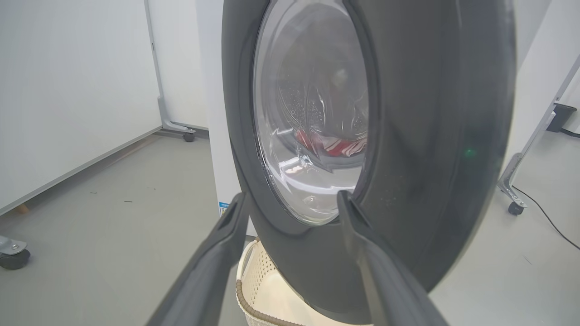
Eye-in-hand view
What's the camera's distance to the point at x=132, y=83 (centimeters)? 97.7 centimeters
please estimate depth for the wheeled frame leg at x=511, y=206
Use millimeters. 936 millimeters
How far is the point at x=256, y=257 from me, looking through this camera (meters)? 0.517 meters
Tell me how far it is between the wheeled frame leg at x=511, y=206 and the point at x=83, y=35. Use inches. 71.3 inches
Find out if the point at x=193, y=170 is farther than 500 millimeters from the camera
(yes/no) Yes
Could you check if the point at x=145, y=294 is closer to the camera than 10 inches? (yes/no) No
